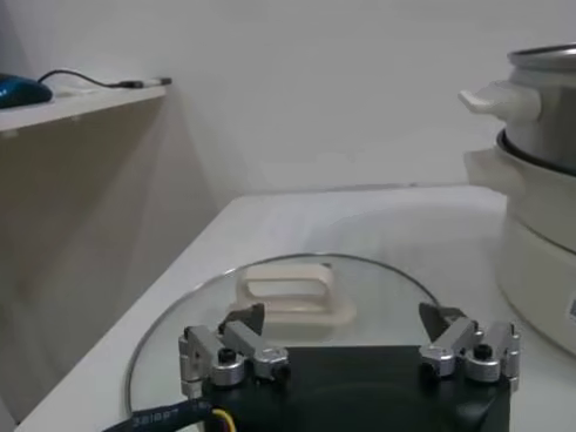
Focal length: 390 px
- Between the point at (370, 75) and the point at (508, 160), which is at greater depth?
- the point at (370, 75)
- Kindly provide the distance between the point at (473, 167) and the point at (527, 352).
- 0.160m
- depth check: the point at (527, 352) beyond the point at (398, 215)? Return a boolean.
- false
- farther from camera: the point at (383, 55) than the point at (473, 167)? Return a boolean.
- true
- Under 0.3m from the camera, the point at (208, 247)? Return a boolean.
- false
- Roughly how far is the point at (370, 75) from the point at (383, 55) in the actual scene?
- 0.036m
